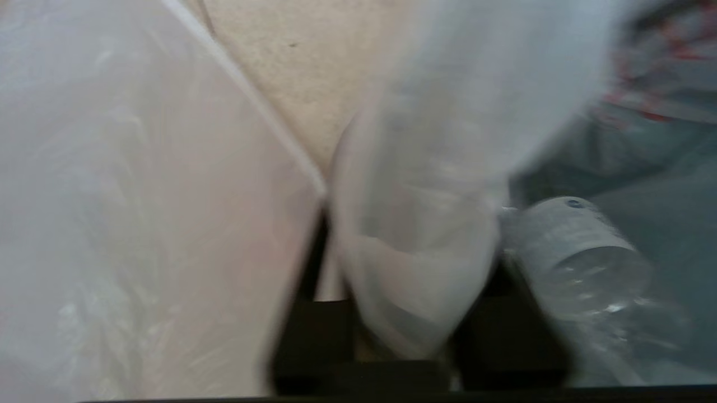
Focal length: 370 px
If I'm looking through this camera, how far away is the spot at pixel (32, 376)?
Roughly 181 mm from the viewpoint.
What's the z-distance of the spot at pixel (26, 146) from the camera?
The camera is 239 mm from the spot at pixel (26, 146).
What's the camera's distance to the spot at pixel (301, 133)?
392 mm from the camera.
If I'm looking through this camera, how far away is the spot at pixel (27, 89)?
That's 259 mm.
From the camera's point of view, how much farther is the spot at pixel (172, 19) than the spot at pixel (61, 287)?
Estimated 97 mm.
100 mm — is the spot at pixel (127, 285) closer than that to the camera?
No.
